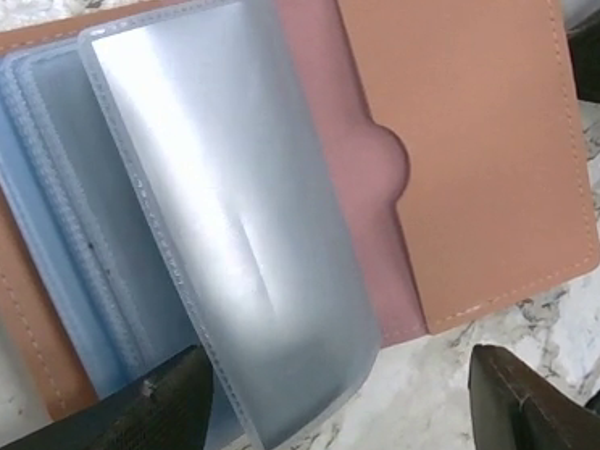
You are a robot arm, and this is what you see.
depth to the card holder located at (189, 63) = 14.1 cm
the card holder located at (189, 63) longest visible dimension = 9.5 cm
